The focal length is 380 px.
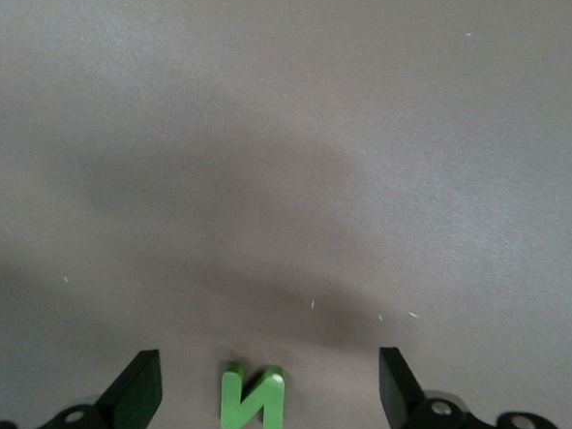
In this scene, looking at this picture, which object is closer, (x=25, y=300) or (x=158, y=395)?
(x=158, y=395)

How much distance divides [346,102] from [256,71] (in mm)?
42

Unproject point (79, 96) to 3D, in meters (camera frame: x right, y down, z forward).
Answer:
(-0.096, -0.055, 0.176)

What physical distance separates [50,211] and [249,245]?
9.8 cm

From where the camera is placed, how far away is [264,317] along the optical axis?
0.582ft

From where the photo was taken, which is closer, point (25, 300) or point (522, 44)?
point (522, 44)

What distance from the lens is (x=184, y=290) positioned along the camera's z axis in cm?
18.0

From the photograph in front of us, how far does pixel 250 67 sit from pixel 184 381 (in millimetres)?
152

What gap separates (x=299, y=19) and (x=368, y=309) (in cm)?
13.4

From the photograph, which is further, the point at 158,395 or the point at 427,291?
the point at 427,291

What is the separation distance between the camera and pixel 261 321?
17.8 centimetres

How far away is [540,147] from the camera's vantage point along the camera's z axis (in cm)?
16.0

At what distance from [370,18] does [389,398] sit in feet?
0.504

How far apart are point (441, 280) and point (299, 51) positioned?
121mm

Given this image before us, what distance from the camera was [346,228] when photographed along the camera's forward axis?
0.171 meters

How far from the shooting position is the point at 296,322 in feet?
0.578

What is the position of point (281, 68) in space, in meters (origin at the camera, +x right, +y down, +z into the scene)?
(-0.002, -0.065, 0.168)

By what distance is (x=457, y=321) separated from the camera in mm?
170

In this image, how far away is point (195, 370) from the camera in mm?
182

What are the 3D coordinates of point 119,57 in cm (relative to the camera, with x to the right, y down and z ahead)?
(-7.6, -7.2, 17.3)

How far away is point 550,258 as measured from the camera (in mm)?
164
